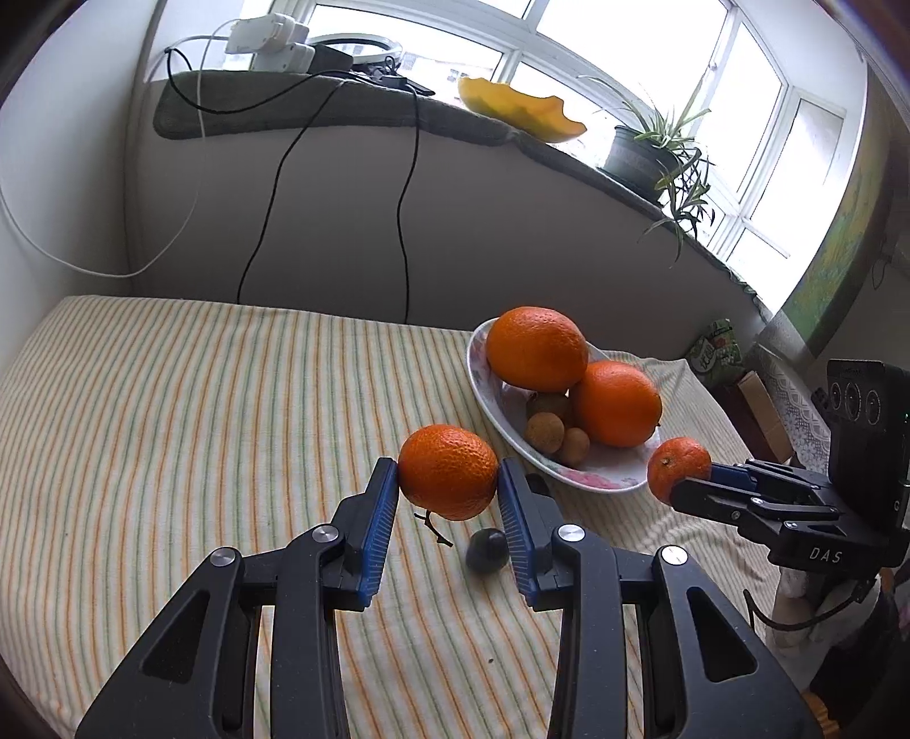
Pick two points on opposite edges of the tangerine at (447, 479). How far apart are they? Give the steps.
Real size: about 3.6 cm
Endpoints: (405, 440), (482, 511)
Apparent size = sqrt((482 - 405)^2 + (511 - 440)^2) = 105 px
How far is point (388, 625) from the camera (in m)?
0.127
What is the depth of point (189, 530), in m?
0.120
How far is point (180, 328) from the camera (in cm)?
19.9
